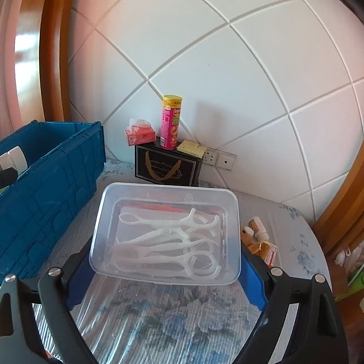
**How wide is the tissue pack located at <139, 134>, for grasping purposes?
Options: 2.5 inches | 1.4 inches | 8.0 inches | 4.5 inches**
4.5 inches

